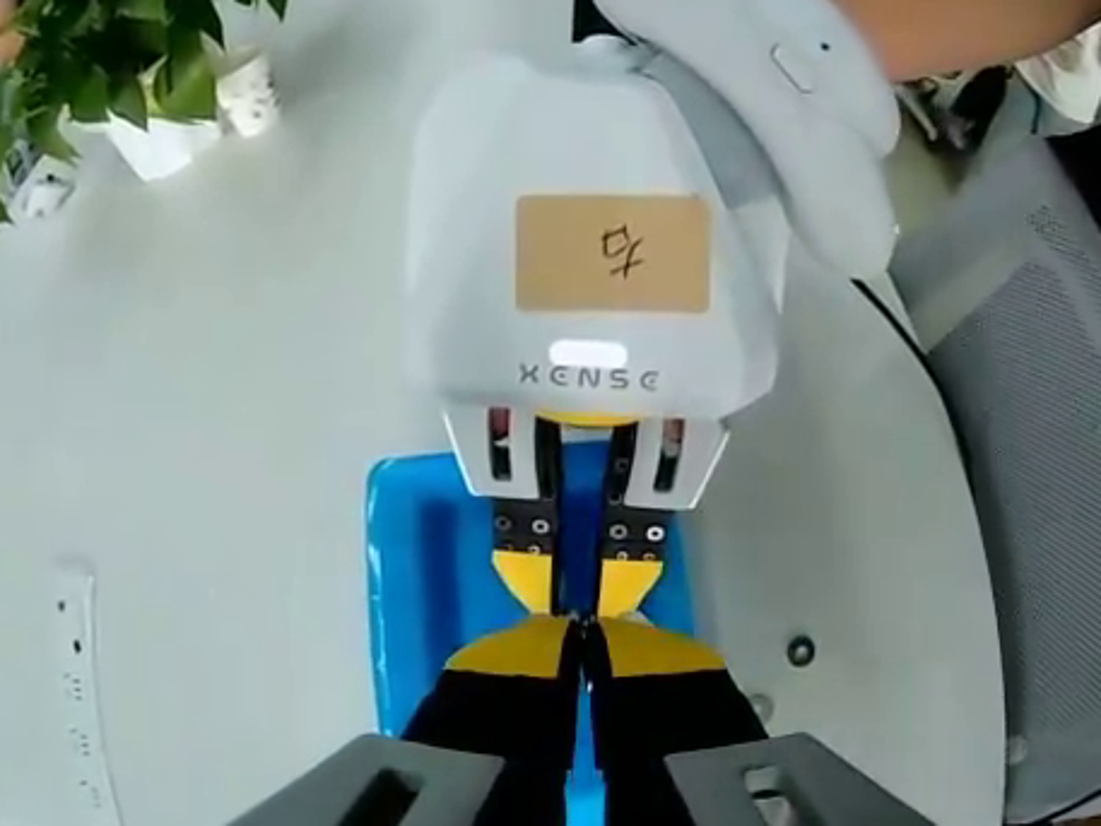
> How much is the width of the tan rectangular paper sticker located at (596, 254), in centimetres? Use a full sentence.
The estimated width of the tan rectangular paper sticker located at (596, 254) is 1.5 cm.
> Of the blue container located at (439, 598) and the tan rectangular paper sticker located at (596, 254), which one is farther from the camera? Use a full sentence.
Between the blue container located at (439, 598) and the tan rectangular paper sticker located at (596, 254), the one that lies farther from the camera is the blue container.
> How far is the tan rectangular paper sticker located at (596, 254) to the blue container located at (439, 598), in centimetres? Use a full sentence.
The tan rectangular paper sticker located at (596, 254) and the blue container located at (439, 598) are 20.2 cm apart.
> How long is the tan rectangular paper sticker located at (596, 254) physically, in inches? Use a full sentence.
End to end, the tan rectangular paper sticker located at (596, 254) spans about 1.0 in.
